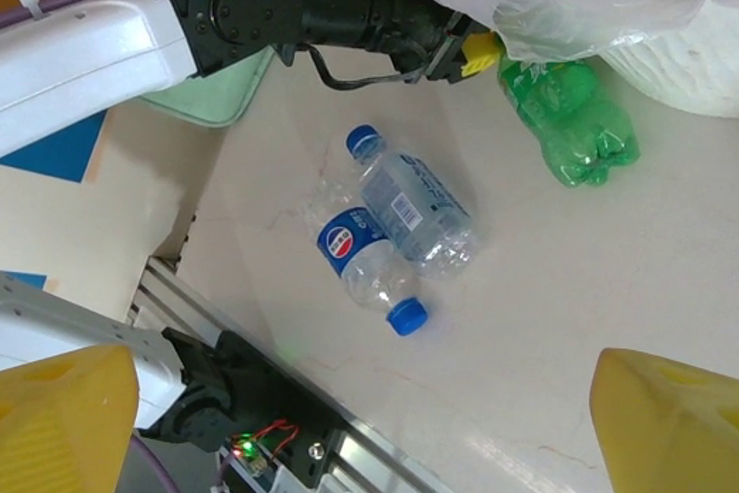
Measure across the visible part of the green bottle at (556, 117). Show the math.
Physical size ≈ 5.4 cm
Edge pixels: (532, 132), (602, 91)
Size in the image = sqrt((602 - 532)^2 + (132 - 91)^2) = 81 px
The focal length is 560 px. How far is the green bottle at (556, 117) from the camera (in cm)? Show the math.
Depth = focal length * physical size / size in the image = 560 * 5.4 / 81 = 37.3 cm
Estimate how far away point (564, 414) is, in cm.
38.2
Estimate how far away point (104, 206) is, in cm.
72.3
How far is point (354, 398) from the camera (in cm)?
49.9
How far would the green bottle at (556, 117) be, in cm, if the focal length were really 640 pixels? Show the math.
Depth = focal length * physical size / size in the image = 640 * 5.4 / 81 = 42.7 cm
